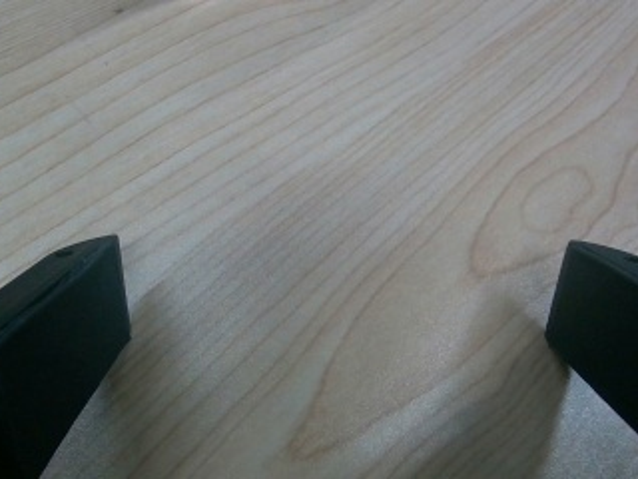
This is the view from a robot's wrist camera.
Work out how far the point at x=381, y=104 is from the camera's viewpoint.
126 mm
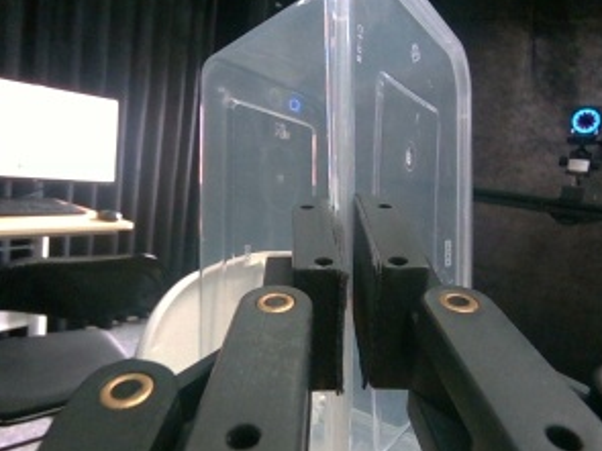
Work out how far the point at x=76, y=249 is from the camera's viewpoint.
2066 mm
